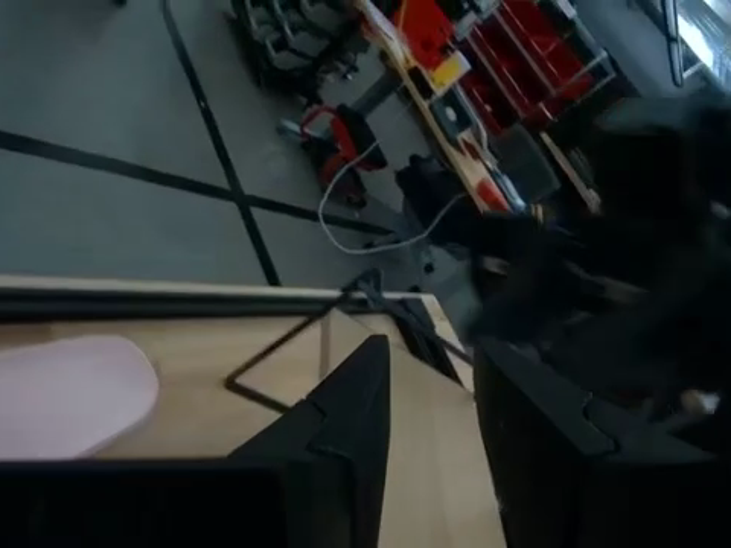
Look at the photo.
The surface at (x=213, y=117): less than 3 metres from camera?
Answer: Yep
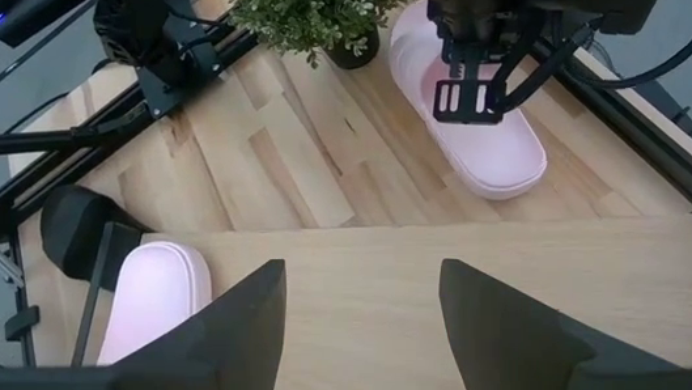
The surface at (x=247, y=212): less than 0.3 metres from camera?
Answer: Nope
